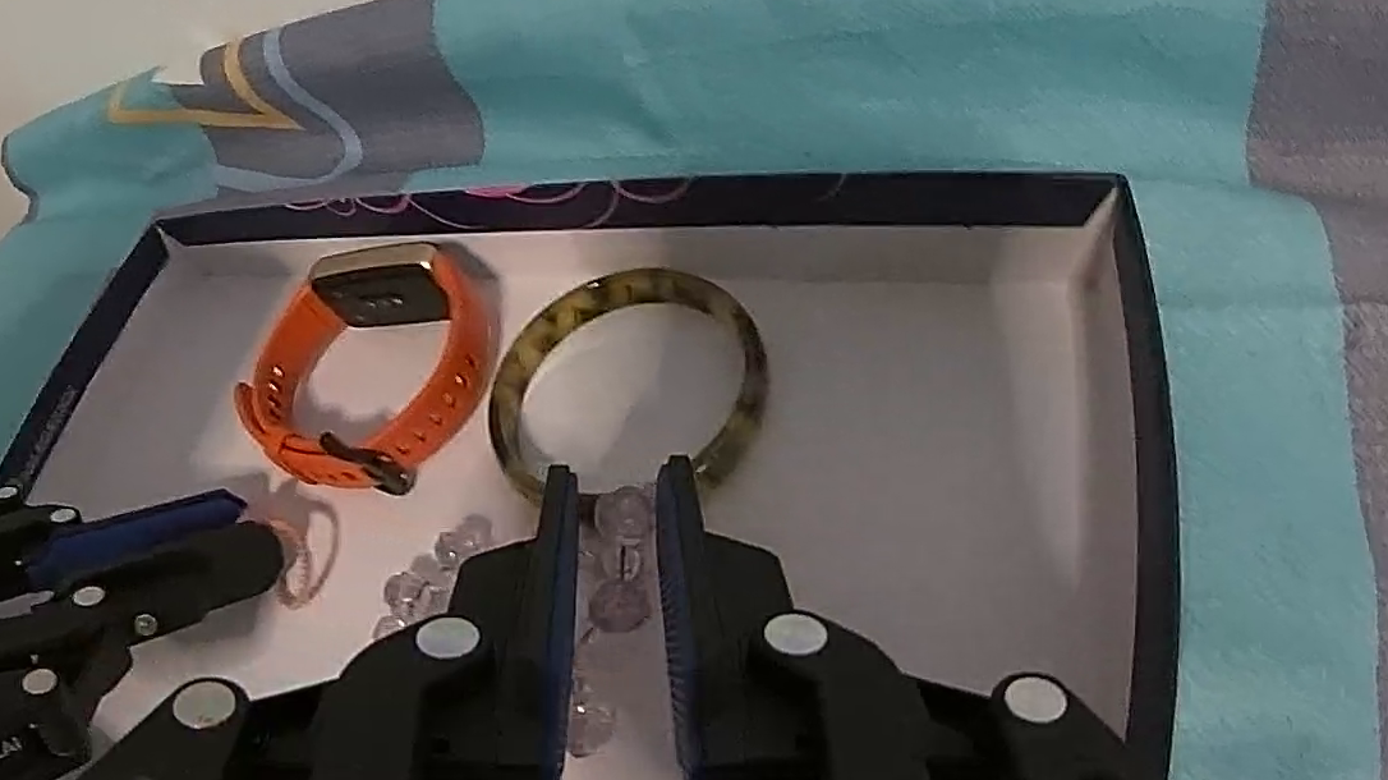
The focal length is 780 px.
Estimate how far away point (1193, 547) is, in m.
0.105
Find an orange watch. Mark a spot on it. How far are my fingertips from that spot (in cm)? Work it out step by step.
Where the fingertips would meet: pixel (614, 510), depth ≈ 12.9 cm
Orange watch: pixel (400, 284), depth ≈ 19.5 cm
Ahead = object depth − fingertip depth = 19.5 − 12.9 = 6.6 cm
Right of the fingertips ≈ -5.4 cm
Down from the fingertips ≈ -3.9 cm
Total distance = √(ahead² + right² + down²) = √(6.6² + (-5.4)² + (-3.9)²) = 9.4 cm
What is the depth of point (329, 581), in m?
0.165
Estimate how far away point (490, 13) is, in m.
0.241
